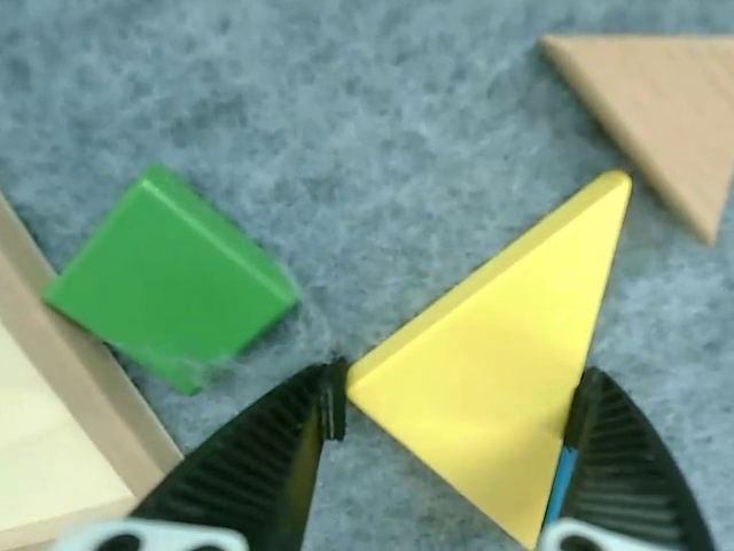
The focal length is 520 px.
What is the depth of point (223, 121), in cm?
9.2
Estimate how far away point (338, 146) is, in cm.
9.3
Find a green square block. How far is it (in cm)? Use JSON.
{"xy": [173, 281], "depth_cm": 9.6}
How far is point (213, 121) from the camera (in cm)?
9.2
